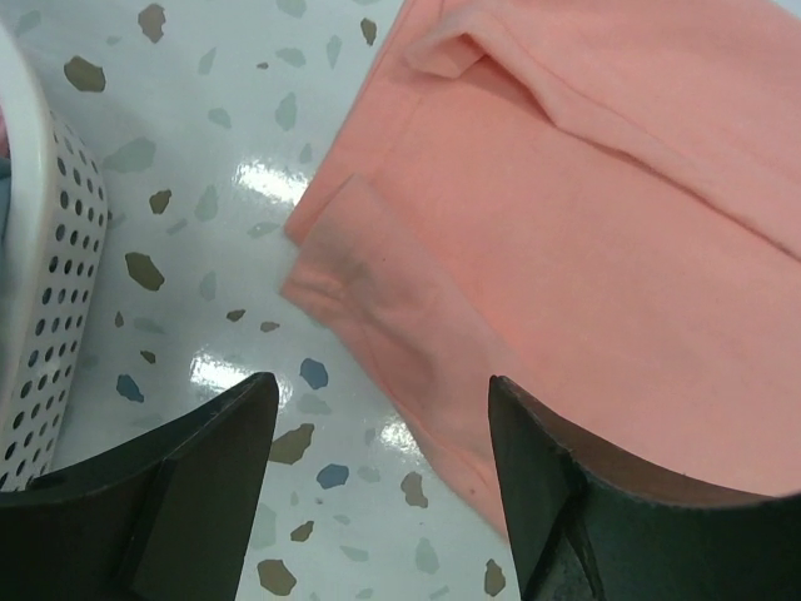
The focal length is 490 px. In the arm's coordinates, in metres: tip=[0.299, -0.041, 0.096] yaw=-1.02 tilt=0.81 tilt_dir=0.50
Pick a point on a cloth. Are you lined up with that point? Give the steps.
Cloth: at (552, 203)
Spot straight below the gripper: (379, 350)
Offset right in the image: about 0.085 m
Offset up in the image: about 0.072 m
Image right, in the arm's axes = (cos(yaw), sin(yaw)) = (cos(-1.02), sin(-1.02)) = (0.523, -0.852)
Image up, in the arm's axes = (-sin(yaw), cos(yaw)) = (0.852, 0.523)
Move = offset right * image right + offset up * image up = 0.085 * (0.523, -0.852) + 0.072 * (0.852, 0.523) = (0.106, -0.035) m
Target = tip + move = (0.299, -0.041) + (0.106, -0.035) = (0.405, -0.076) m
Length of the move = sqrt(0.106^2 + (-0.035)^2) = 0.112 m
Lined up (within 0.02 m)? 0.112 >= 0.02, so no
